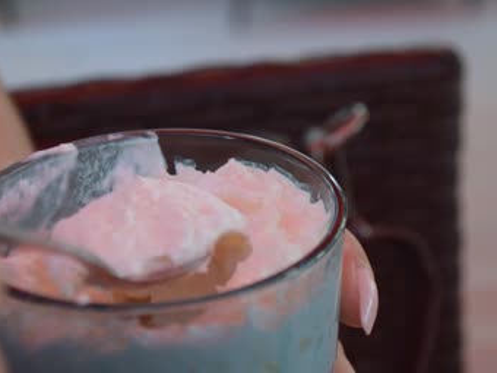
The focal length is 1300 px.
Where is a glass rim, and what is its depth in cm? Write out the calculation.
Location: (227, 294)
Edges: (5, 285), (344, 201)
Size in pixels = √((344 - 5)² + (285 - 201)²) = 349 px
Real size ≈ 6.9 cm
Distance = focal length × real size / size in pixels = 1300 × 6.9 / 349 = 25.7 cm
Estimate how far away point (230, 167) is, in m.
0.297
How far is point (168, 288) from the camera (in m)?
0.261
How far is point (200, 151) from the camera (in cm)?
29.9
